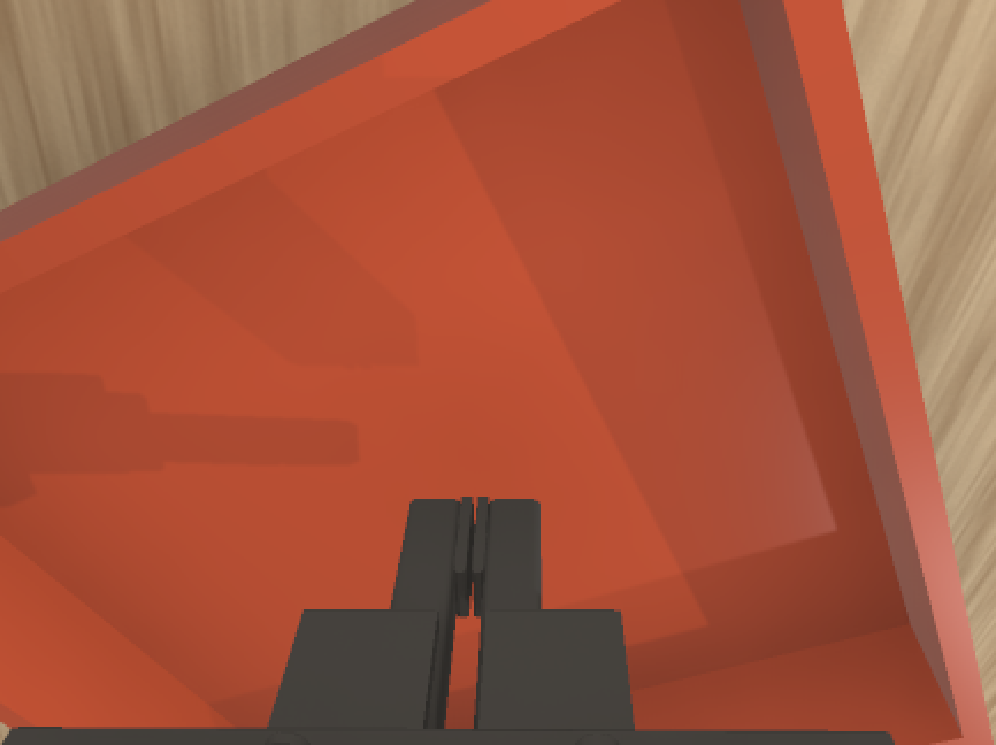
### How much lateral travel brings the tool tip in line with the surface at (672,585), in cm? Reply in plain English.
Something like 4.2 centimetres to the right.

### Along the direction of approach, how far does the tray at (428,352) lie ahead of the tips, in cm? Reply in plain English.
1.8 centimetres from the fingertips.

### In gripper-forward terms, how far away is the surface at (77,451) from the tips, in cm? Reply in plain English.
Looks like 1.9 centimetres.

